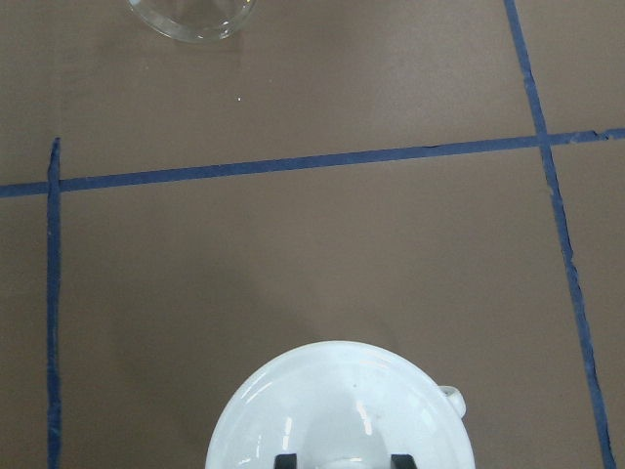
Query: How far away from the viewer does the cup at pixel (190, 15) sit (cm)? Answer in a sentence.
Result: Relative to the camera, the cup at pixel (190, 15) sits at a depth of 38.4 centimetres.
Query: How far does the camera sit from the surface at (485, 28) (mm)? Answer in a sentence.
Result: Seen from the camera, the surface at (485, 28) lies at a depth of 396 millimetres.
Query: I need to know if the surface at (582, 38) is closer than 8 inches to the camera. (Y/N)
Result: N
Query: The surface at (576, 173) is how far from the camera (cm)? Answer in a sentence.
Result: The distance between the lens and the surface at (576, 173) is 37.6 centimetres.
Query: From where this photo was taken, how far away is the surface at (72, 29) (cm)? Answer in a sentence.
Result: The surface at (72, 29) has a depth from the camera of 37.6 centimetres.
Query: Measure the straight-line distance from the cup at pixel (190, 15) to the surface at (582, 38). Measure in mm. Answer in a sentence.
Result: The real-world distance between the cup at pixel (190, 15) and the surface at (582, 38) is approximately 342 millimetres.
